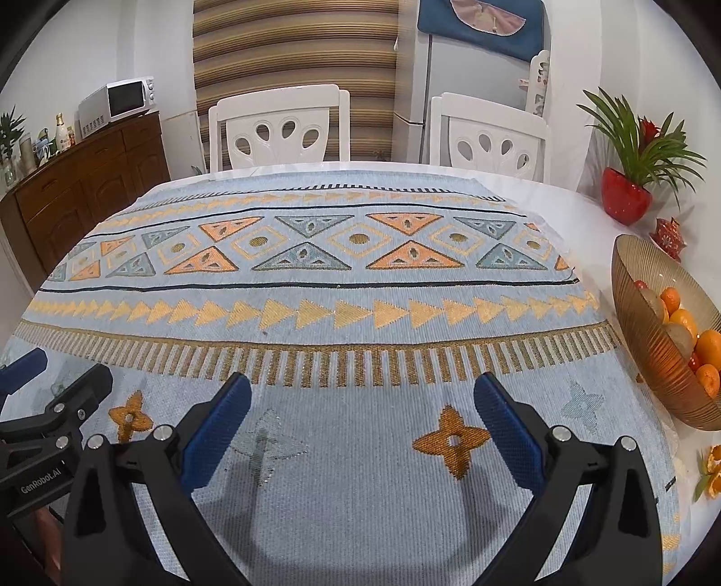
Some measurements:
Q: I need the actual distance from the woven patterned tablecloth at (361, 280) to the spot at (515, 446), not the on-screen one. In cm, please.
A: Close to 17.1 centimetres.
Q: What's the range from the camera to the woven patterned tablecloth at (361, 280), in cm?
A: Maybe 22.1 centimetres.
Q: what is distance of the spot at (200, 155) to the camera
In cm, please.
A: Around 148.7 centimetres.
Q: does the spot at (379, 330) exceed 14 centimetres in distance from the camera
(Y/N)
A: Y
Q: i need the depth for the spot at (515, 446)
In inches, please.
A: The depth is 2.8 inches.
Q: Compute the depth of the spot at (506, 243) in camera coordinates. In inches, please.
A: Somewhere near 10.5 inches.
